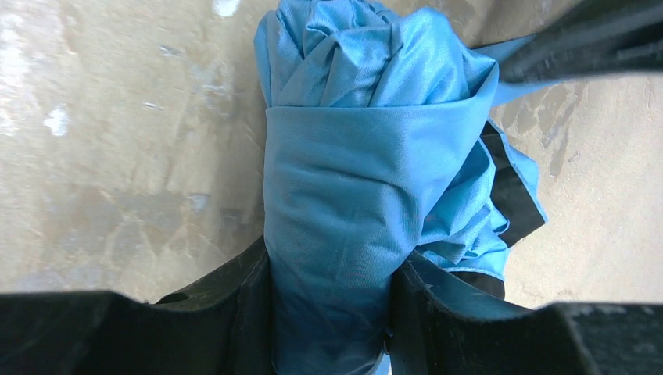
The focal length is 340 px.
The image puts point <410, 51> at a depth of 94 mm.
As far as I can tell, point <539, 198> is 235 mm from the camera.
Along the camera's viewing axis, point <428, 21> is 97 mm out.
